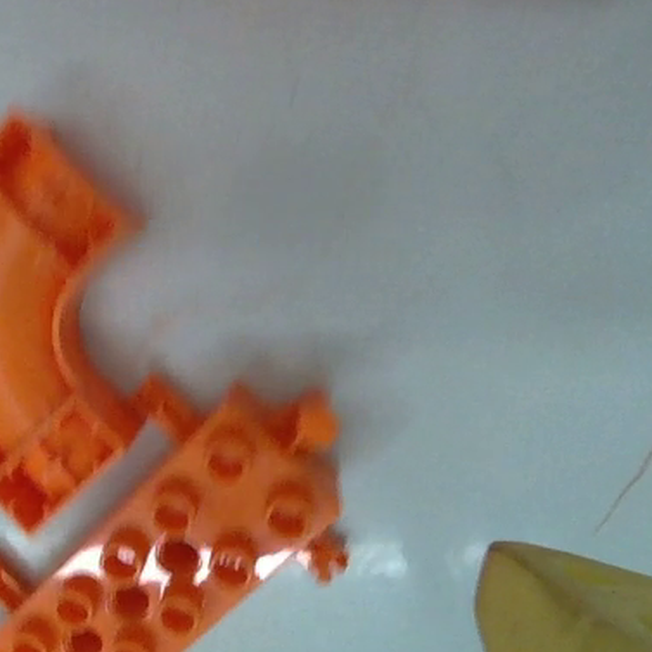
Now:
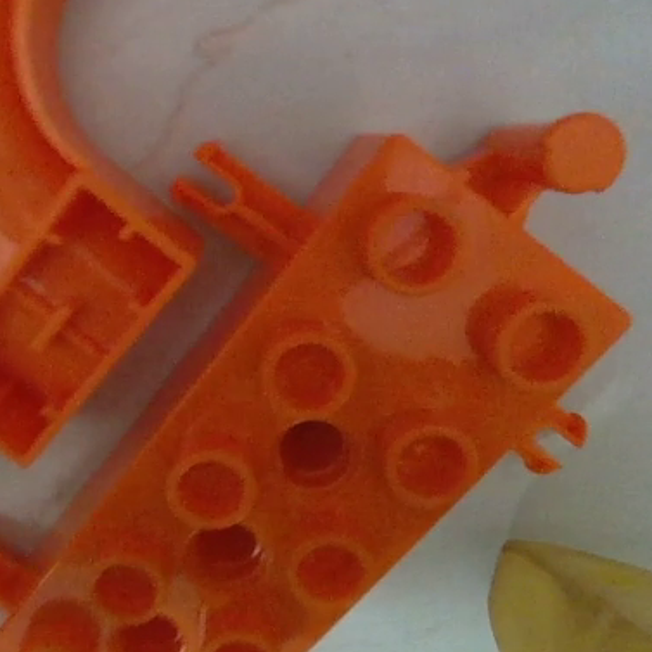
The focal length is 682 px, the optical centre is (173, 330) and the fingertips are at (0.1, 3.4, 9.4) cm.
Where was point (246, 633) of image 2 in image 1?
[132, 648]
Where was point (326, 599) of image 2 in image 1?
[175, 636]
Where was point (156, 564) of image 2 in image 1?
[91, 602]
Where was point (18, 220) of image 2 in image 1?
[42, 408]
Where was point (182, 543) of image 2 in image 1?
[106, 593]
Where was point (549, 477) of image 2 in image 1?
[323, 587]
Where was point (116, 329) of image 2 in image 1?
[86, 472]
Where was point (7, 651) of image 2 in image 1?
[7, 637]
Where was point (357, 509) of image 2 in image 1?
[194, 590]
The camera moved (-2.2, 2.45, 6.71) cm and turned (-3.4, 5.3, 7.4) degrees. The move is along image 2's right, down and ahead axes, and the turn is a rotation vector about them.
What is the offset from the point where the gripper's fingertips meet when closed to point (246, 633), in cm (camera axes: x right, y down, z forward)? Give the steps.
In image 1: (132, 648)
Lens distortion: small
With the camera's turn undone = (132, 648) rotated by (3.4, -5.3, -7.4) degrees = (108, 609)
Disparity in x = 108 − 246 = -138 px
Pixels from centre = 108 − 173 = -65 px
Depth = (focal length × move right − pixels from centre × move ahead) / disparity = (682 × (-2.2) − (-65) × 6.71) / (-138) = (-1500.4 − (-436.15)) / (-138) = -1064.25 / (-138) = 7.7 cm
Right of the camera = (x − centre x) × depth / focal length = (246 − 173) × 7.7 / 682 = 0.8 cm
Down from the camera = (y − centre y) × depth / focal length = (633 − 330) × 7.7 / 682 = 3.4 cm
From the fingertips = (right, down, depth) − fingertips = (0.8, 3.4, 7.7) − (0.1, 3.4, 9.4) = (0.7, 0.0, -1.7) cm
Between the fingers? yes
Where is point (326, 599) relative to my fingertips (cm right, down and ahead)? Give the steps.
In image 1: (175, 636)
Lens distortion: small
With the camera's turn undone = (175, 636) rotated by (3.4, -5.3, -7.4) degrees = (149, 590)
Disparity in x = 149 − 326 = -177 px
Pixels from centre = 149 − 173 = -24 px
Depth = (focal length × move right − pixels from centre × move ahead) / disparity = (682 × (-2.2) − (-24) × 6.71) / (-177) = (-1500.4 − (-161.04)) / (-177) = -1339.36 / (-177) = 7.6 cm
Right of the camera = (x − centre x) × depth / focal length = (326 − 173) × 7.6 / 682 = 1.7 cm
Down from the camera = (y − centre y) × depth / focal length = (599 − 330) × 7.6 / 682 = 3.0 cm
From the fingertips = (right, down, depth) − fingertips = (1.7, 3.0, 7.6) − (0.1, 3.4, 9.4) = (1.6, -0.4, -1.8) cm
Between the fingers? maybe
